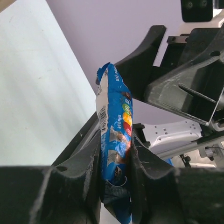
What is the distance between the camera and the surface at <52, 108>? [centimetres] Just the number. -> 43.0
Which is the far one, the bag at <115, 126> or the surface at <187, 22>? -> surface at <187, 22>
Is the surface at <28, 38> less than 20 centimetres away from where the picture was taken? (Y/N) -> N
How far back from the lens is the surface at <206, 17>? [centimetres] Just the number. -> 21.3
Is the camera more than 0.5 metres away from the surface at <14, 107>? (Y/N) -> N
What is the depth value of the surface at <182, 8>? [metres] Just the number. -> 0.225
